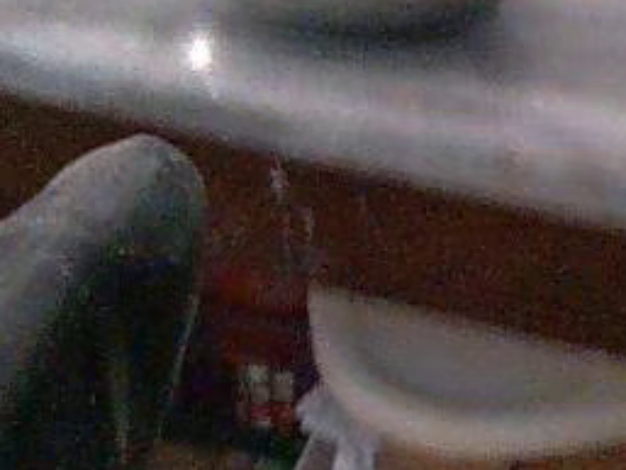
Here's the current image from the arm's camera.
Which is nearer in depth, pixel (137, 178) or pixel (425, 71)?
Pixel (137, 178)
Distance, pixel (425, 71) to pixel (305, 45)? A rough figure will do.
0.04 metres
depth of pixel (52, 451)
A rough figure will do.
0.07 metres
